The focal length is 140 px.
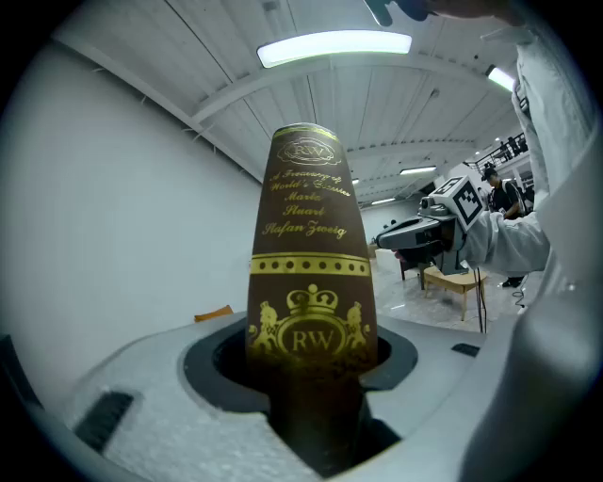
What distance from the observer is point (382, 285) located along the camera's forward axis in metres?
2.727

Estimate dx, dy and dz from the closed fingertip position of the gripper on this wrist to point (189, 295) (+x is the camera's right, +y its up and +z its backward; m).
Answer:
(-0.928, -0.409, -0.844)

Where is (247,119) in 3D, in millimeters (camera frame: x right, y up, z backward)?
(-668, 1487, -1383)

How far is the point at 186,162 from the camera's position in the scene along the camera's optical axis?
43.91 inches

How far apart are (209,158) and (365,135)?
243.4 cm

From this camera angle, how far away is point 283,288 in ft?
0.209

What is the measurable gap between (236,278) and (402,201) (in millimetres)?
5794

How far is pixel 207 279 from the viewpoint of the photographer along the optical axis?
3.894 ft

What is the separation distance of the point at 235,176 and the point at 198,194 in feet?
3.003

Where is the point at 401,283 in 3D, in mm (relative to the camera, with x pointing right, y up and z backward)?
(2031, -905, -2469)

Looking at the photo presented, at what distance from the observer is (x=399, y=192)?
4.345 metres

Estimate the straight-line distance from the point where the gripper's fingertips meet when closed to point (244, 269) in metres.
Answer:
1.886

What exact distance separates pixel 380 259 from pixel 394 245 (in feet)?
15.304

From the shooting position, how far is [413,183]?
13.201ft

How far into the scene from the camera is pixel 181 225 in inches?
40.12

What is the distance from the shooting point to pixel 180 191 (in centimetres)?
104.1

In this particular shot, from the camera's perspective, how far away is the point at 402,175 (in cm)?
368.8

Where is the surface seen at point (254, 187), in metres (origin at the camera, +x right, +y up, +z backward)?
(-0.921, 1.020, -2.647)

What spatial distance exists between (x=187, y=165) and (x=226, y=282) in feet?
4.344

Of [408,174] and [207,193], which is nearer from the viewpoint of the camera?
[207,193]

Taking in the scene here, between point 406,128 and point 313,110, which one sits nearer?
point 313,110

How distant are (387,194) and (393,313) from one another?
4.106 m

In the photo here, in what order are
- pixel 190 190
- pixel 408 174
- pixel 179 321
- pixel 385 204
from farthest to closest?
pixel 385 204
pixel 408 174
pixel 190 190
pixel 179 321

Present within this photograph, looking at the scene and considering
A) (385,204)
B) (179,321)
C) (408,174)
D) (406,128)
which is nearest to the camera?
(179,321)

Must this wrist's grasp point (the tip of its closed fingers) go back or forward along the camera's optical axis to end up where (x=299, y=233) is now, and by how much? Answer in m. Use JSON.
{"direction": "back", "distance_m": 0.039}

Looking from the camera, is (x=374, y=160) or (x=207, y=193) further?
(x=374, y=160)

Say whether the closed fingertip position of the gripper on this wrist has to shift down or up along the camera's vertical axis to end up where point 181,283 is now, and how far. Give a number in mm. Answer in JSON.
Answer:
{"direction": "down", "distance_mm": 301}
